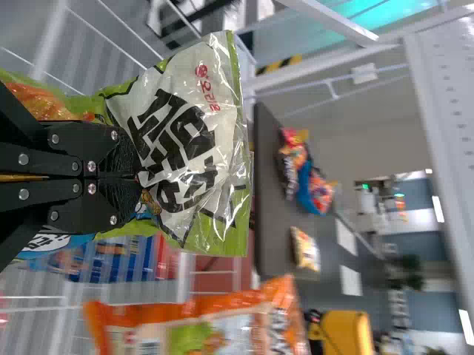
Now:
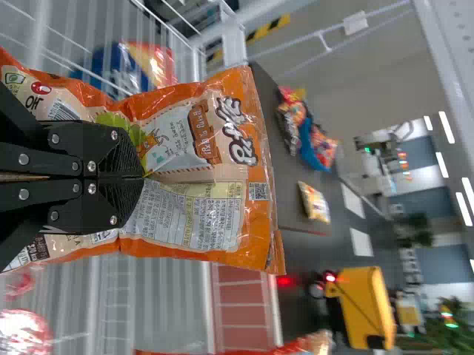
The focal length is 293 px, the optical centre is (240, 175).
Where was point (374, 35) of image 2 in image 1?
[381, 89]
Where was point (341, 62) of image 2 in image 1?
[347, 110]
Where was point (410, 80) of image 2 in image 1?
[413, 136]
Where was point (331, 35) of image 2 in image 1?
[339, 84]
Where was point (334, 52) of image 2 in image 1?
[340, 100]
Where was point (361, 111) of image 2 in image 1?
[361, 158]
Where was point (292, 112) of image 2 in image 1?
[292, 156]
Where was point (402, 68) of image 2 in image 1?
[406, 123]
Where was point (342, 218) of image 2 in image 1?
[333, 256]
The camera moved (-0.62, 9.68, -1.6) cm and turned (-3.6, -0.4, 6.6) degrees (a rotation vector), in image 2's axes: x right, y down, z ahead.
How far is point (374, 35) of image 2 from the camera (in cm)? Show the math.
Same point in image 1: (381, 89)
Lens distortion: small
With the camera's turn undone = (381, 89) rotated by (3.6, 0.4, -6.6) degrees = (375, 52)
Shift in y = 52 - 35 = 17 px
Pixels from centre = 52 - 175 = -123 px
Depth = (focal length * move down - pixels from centre * move ahead) / shift = (293 * 9.68 - (-123) * (-1.6)) / 17 = (2836.24 - 196.8) / 17 = 2639.44 / 17 = 155.3 cm
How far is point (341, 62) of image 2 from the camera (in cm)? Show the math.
Same point in image 1: (347, 110)
Lens distortion: small
With the camera's turn undone = (347, 110) rotated by (3.6, 0.4, -6.6) degrees = (342, 78)
Shift in y = 78 - 62 = 16 px
Pixels from centre = 78 - 175 = -97 px
Depth = (focal length * move down - pixels from centre * move ahead) / shift = (293 * 9.68 - (-97) * (-1.6)) / 16 = (2836.24 - 155.2) / 16 = 2681.04 / 16 = 167.6 cm
